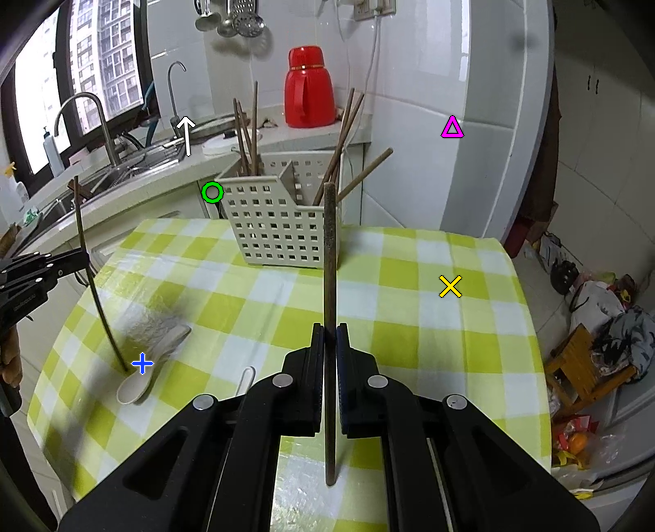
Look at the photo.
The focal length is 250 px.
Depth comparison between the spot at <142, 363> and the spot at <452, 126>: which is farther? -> spot at <452, 126>
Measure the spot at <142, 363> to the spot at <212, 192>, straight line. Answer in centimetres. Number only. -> 44.4
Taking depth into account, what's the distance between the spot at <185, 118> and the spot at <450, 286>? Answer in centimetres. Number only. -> 113.3
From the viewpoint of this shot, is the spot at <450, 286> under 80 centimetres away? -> Yes
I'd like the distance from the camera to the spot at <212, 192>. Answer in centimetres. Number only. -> 55.7
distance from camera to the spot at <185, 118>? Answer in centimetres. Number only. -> 80.0
